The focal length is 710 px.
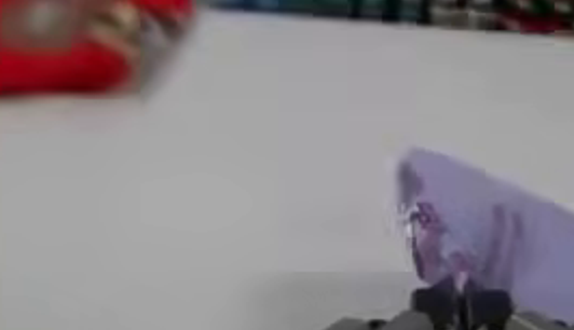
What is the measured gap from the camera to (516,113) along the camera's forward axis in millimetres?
474

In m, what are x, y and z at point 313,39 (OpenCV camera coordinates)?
(0.025, -0.105, 0.601)

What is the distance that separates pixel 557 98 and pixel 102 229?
314mm

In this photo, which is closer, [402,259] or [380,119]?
[402,259]

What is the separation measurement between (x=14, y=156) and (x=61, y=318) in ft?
0.520

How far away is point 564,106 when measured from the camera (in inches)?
18.86

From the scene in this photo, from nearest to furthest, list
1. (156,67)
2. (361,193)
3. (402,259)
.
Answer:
(402,259), (361,193), (156,67)

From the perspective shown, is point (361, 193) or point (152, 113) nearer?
point (361, 193)

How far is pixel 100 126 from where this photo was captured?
0.494 m

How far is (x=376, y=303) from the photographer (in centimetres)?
33.3

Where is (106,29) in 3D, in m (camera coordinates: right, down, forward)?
(-0.129, -0.101, 0.551)

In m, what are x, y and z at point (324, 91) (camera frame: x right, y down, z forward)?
(0.029, -0.053, 0.519)

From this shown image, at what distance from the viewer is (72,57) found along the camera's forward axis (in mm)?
521

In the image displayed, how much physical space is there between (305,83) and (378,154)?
0.367ft

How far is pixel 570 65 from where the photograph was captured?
53.2 cm

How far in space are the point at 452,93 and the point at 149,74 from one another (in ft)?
0.743

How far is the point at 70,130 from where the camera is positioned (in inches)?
19.32

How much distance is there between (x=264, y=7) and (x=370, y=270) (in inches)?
45.28

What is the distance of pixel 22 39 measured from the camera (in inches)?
22.12

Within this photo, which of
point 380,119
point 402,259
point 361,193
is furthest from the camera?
point 380,119

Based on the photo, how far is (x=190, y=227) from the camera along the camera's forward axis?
0.393m

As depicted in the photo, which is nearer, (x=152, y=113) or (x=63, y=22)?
(x=152, y=113)

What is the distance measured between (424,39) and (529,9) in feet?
2.707
